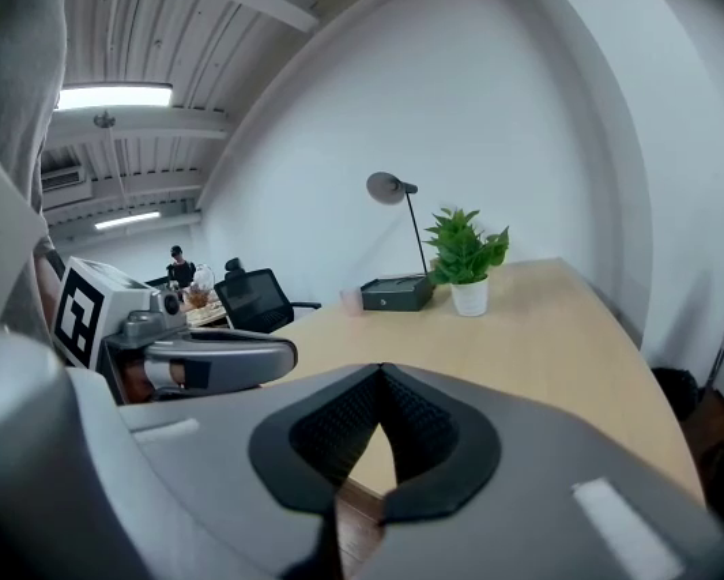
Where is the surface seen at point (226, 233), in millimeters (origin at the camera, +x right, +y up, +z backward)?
(-2098, 817, -2819)

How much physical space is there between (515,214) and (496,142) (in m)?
0.343

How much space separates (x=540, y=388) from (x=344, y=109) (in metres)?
1.578

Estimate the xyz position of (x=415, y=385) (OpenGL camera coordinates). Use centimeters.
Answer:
(2.3, -4.2, -8.4)

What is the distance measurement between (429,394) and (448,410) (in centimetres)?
1.2

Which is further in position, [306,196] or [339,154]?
[306,196]

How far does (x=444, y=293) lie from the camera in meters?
0.701

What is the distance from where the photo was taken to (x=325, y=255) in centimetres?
157.2

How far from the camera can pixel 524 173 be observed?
0.642m

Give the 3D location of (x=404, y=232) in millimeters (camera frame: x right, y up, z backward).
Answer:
(240, 326, -1109)

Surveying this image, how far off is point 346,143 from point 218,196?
8.892 feet

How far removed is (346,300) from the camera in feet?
2.318

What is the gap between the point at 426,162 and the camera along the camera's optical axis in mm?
889

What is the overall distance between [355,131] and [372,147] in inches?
6.94

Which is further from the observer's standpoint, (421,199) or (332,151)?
(332,151)

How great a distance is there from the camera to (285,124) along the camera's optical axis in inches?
54.50

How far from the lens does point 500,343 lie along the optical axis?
1.117 ft

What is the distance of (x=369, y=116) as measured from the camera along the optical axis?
3.160 ft

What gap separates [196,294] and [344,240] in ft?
3.633

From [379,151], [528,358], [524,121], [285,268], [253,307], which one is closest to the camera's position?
[528,358]

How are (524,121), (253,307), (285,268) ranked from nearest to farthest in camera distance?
(524,121)
(253,307)
(285,268)

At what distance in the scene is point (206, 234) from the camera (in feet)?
11.941

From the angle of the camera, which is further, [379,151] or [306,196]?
[306,196]
